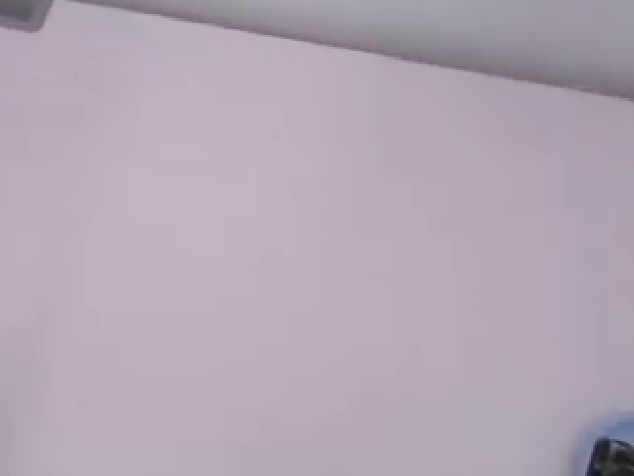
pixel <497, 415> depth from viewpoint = 398 mm
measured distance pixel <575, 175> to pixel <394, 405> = 178 mm
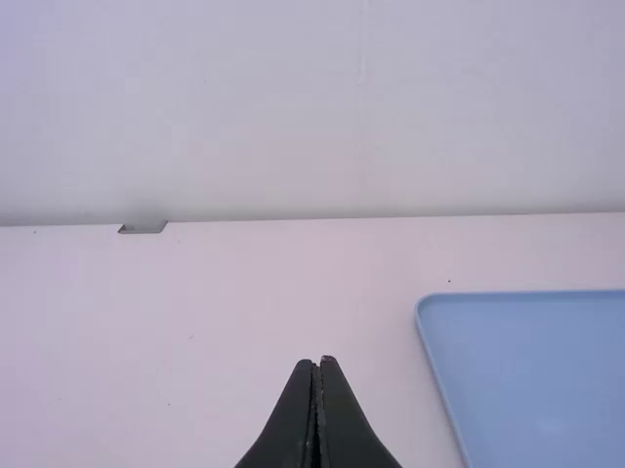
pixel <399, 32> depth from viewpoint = 478 mm
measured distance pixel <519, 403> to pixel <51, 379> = 395 mm
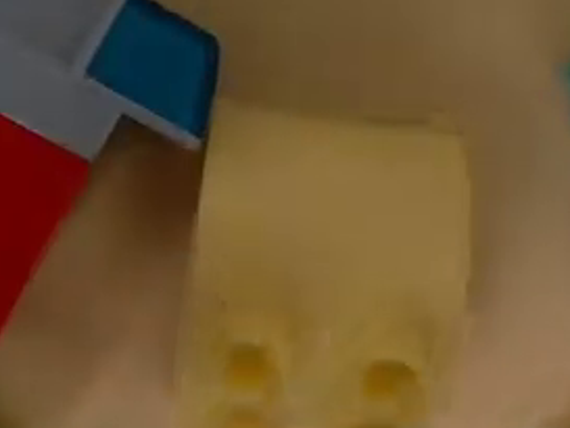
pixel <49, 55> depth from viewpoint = 87 mm
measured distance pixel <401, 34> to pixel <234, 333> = 42 mm
